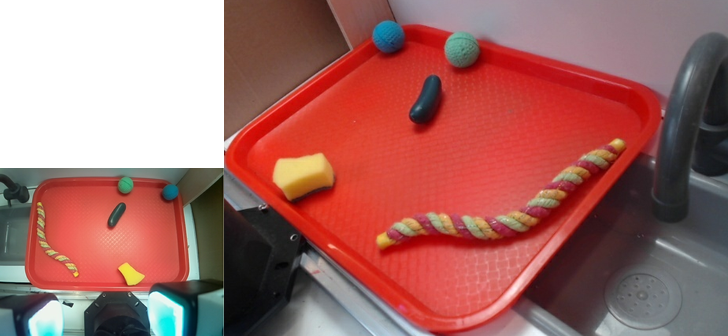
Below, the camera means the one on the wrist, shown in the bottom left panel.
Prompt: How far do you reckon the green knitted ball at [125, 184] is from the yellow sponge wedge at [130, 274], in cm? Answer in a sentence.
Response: As the crow flies, the green knitted ball at [125, 184] to the yellow sponge wedge at [130, 274] is 22.0 cm.

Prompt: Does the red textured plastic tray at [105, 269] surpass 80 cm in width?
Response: No.

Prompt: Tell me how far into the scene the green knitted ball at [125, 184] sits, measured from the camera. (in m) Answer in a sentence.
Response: The green knitted ball at [125, 184] appears at a camera distance of 0.282 m.

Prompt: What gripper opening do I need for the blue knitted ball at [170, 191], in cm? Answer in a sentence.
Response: A gripper closing on the blue knitted ball at [170, 191] needs an opening of about 3.9 cm.

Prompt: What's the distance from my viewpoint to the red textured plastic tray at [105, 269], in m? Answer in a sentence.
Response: The distance from the camera to the red textured plastic tray at [105, 269] is 0.286 m.

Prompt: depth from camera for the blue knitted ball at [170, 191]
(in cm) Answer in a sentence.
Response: From the viewpoint of this photo, the blue knitted ball at [170, 191] is 27.9 cm away.

